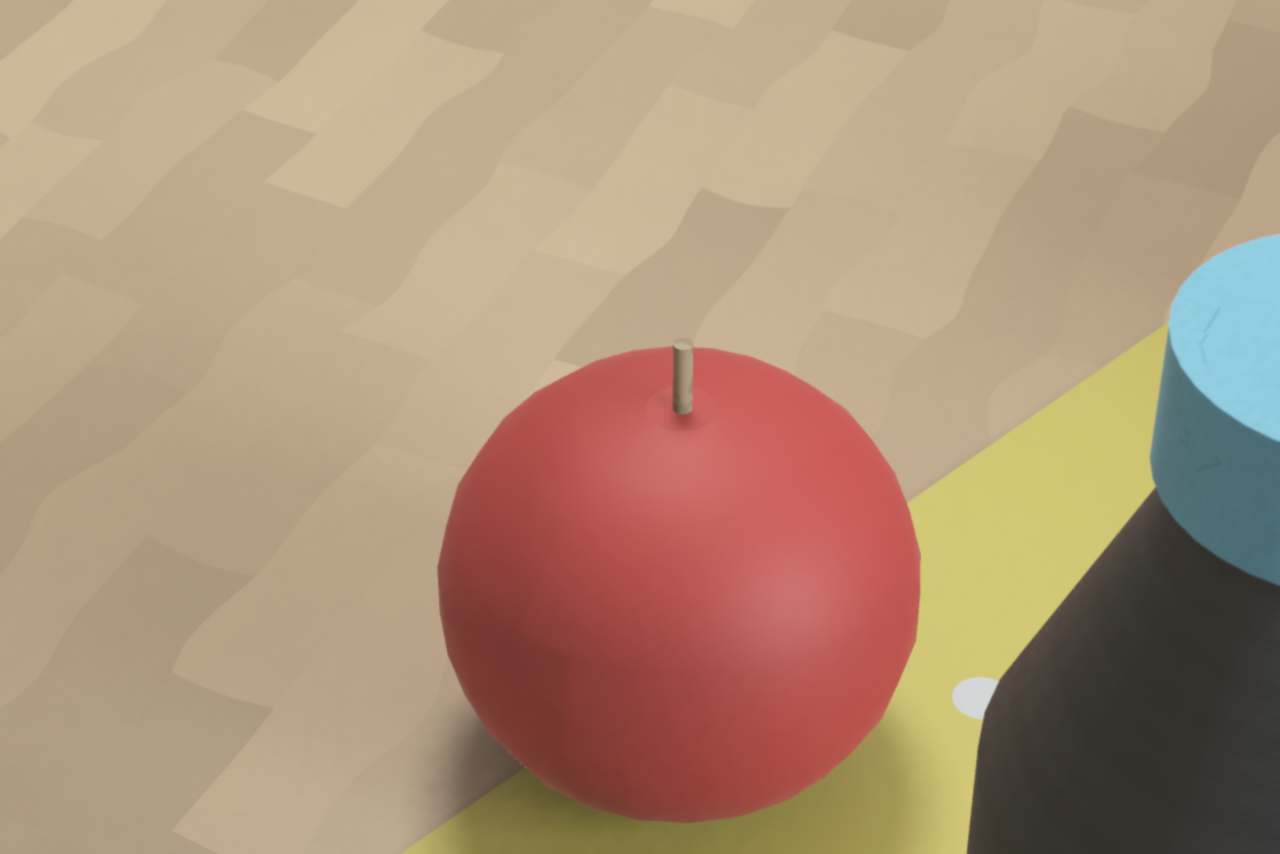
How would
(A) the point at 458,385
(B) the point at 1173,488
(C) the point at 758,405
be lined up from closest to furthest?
(B) the point at 1173,488
(C) the point at 758,405
(A) the point at 458,385

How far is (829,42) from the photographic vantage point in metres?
0.550

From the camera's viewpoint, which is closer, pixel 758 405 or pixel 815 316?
pixel 758 405

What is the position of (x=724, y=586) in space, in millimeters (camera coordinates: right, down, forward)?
(10, 19, 353)

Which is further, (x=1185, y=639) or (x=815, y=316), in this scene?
(x=815, y=316)

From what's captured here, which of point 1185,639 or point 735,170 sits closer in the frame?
point 1185,639

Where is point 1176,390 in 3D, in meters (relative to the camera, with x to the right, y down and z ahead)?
(0.041, -0.003, 0.219)

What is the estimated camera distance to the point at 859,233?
1.641ft

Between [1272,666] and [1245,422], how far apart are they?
0.071 feet

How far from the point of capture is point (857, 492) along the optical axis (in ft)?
1.199

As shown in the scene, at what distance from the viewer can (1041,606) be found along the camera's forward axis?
0.424 meters

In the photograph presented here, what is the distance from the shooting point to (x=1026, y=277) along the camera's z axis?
1.607 feet

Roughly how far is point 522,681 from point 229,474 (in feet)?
0.336

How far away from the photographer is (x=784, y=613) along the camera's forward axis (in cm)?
35.5

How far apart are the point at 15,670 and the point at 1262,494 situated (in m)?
0.243

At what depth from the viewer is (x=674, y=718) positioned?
1.167 ft

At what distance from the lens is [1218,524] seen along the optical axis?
21.8cm

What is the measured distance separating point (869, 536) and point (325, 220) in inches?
6.68

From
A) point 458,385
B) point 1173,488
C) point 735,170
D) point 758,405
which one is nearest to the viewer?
point 1173,488

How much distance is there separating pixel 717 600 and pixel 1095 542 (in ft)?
0.335

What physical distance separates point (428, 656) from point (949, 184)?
0.149 m

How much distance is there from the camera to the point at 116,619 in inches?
16.61

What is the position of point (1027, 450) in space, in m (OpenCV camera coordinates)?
(0.061, 0.004, 0.453)
